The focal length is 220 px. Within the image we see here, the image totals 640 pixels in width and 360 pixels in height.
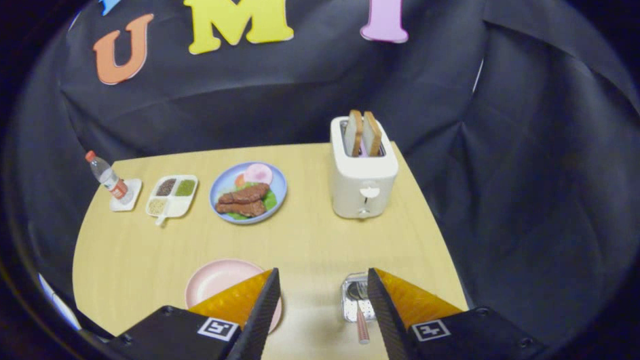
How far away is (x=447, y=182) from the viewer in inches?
36.36

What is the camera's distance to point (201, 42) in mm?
467

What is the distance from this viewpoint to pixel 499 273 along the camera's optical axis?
1.979ft

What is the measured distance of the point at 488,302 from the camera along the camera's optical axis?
0.618 meters

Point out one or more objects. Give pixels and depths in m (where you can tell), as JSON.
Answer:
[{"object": "pale wooden table", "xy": [313, 236], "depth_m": 0.471}, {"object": "round pink plate", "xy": [218, 280], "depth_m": 0.370}, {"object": "shiny wire cutlery holder", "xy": [351, 312]}]

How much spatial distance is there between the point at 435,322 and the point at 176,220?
0.595 meters

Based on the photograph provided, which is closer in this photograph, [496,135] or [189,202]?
[189,202]

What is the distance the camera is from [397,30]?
50.4 centimetres

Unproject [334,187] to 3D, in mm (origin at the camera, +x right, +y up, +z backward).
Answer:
(30, -18, -467)

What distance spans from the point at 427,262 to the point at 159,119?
0.995 m

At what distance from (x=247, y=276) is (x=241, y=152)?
1.471 ft

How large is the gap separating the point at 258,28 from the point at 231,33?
86 millimetres

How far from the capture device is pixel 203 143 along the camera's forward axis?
0.753 m

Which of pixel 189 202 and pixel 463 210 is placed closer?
pixel 189 202

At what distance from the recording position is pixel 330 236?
1.549 feet

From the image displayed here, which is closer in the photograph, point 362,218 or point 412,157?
point 362,218

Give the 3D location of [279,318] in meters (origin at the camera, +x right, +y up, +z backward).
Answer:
(-0.080, -0.299, -0.325)

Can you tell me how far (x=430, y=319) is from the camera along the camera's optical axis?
68 mm
